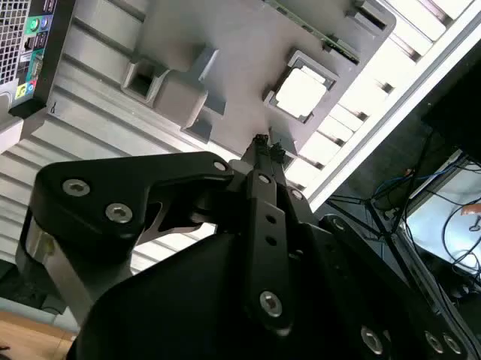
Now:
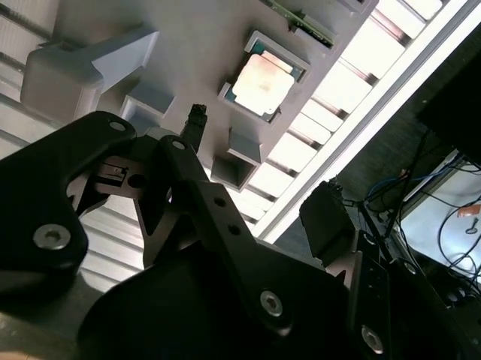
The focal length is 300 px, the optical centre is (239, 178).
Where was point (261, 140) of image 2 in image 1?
[296, 138]
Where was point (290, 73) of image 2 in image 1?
[323, 83]
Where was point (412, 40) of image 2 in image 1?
[422, 56]
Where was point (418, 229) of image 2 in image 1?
[423, 227]
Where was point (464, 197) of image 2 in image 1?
[467, 195]
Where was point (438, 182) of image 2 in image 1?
[442, 181]
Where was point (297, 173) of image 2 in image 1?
[323, 166]
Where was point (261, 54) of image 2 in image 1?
[300, 68]
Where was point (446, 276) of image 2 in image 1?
[450, 273]
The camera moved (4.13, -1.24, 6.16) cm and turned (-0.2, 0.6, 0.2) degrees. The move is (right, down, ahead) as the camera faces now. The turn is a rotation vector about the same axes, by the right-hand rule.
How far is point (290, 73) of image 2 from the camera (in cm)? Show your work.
In image 1: (323, 83)
Lens distortion: small
With the camera's turn undone = (323, 83) rotated by (0.2, -0.6, -0.2) degrees = (319, 82)
Disparity in x = 319 - 290 = 29 px
Pixels from centre = 319 - 239 = 80 px
Depth = (focal length × move right - pixels from centre × move ahead) / disparity = (300 × 4.13 - 80 × 6.16) / 29 = (1239 - 492.8) / 29 = 746.2 / 29 = 25.7 cm
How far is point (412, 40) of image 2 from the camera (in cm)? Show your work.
In image 1: (422, 56)
Lens distortion: small
With the camera's turn undone = (422, 56) rotated by (0.2, -0.6, -0.2) degrees = (418, 55)
Disparity in y = 55 - 40 = 15 px
Pixels from centre = 55 - 178 = -123 px
Depth = (focal length × move down - pixels from centre × move ahead) / disparity = (300 × (-1.24) - (-123) × 6.16) / 15 = (-372 - (-757.68)) / 15 = 385.68 / 15 = 25.7 cm
